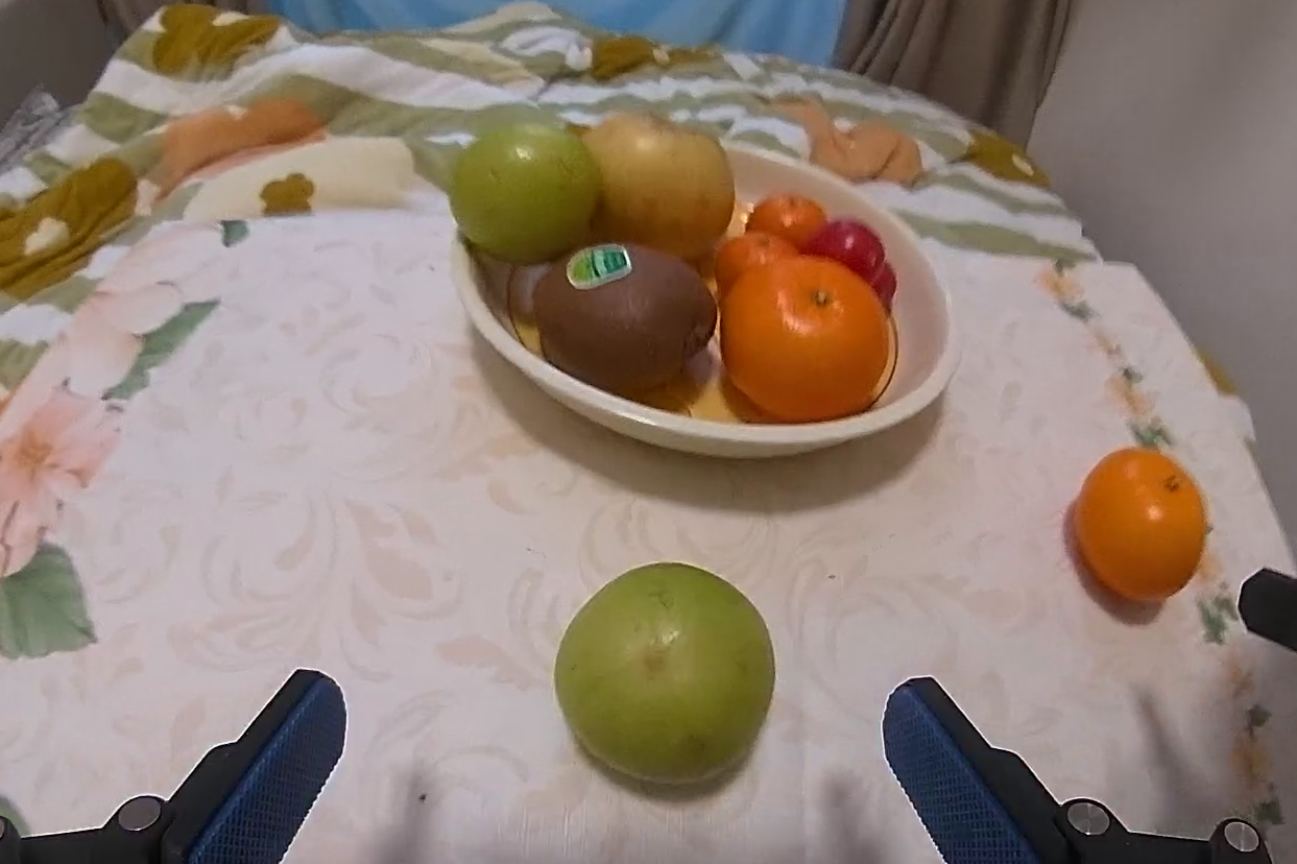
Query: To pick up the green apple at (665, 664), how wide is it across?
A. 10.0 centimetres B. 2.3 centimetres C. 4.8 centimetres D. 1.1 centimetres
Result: C
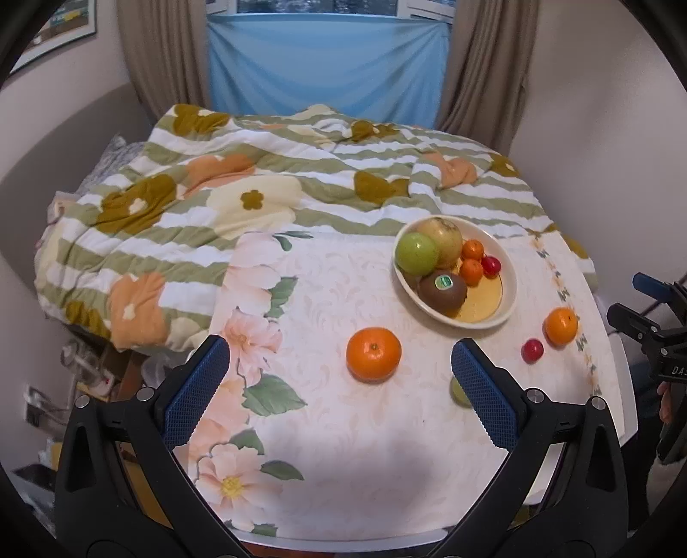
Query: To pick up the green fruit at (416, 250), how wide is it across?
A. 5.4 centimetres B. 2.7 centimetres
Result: A
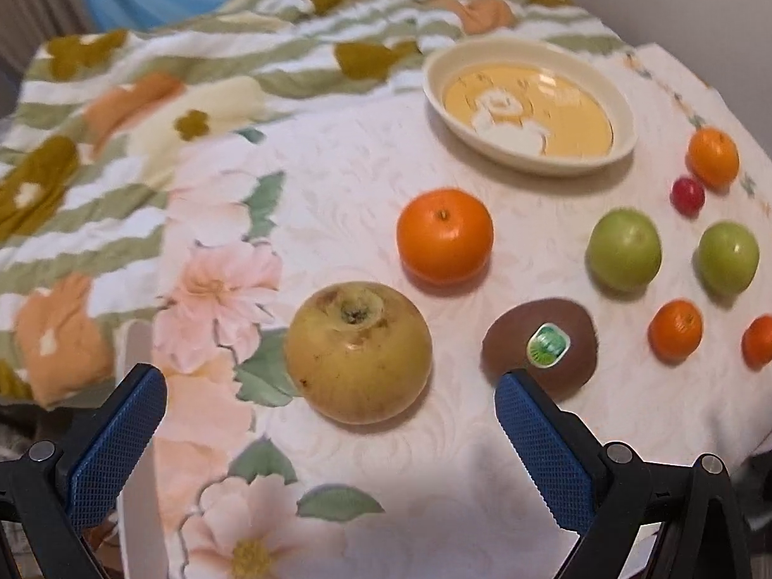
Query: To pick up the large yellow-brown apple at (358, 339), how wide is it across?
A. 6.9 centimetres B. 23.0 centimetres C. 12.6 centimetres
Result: A
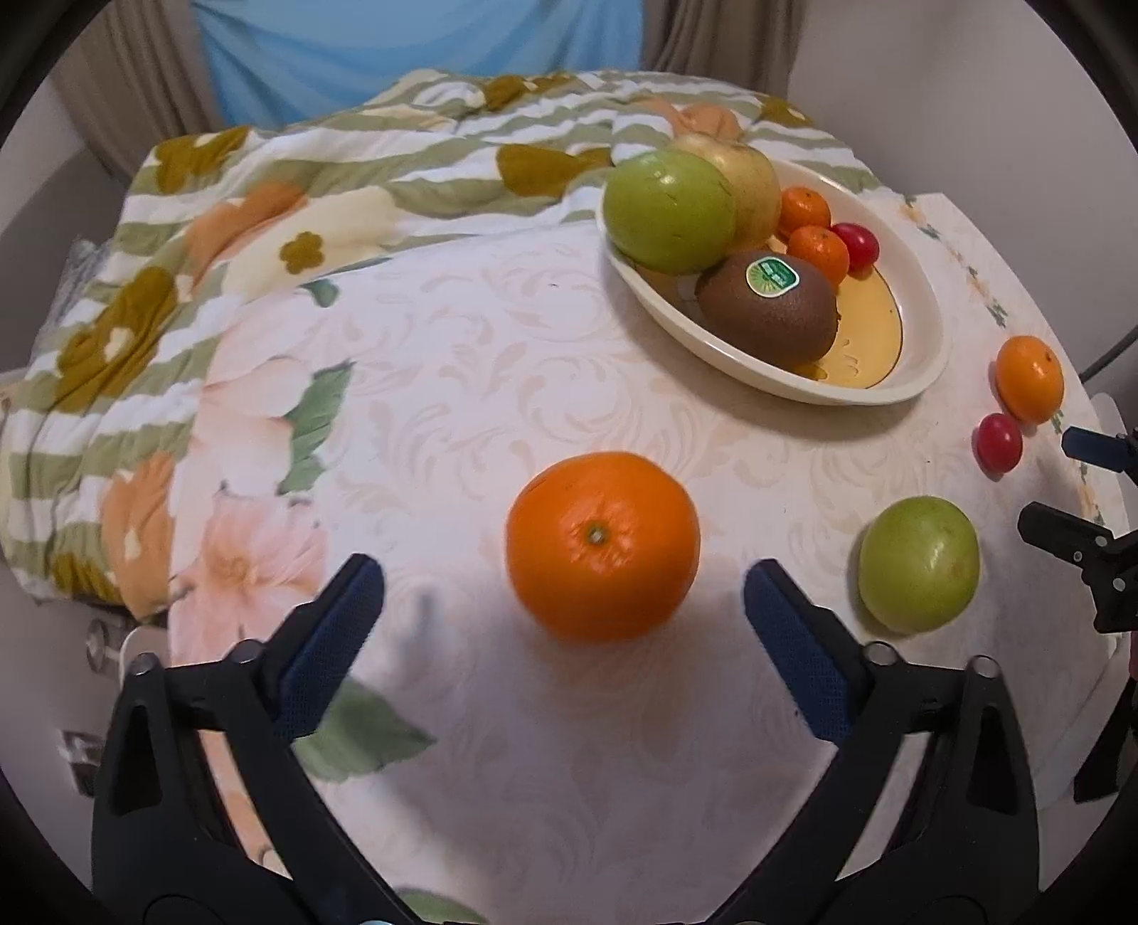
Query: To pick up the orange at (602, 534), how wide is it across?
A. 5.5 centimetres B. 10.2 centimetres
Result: A
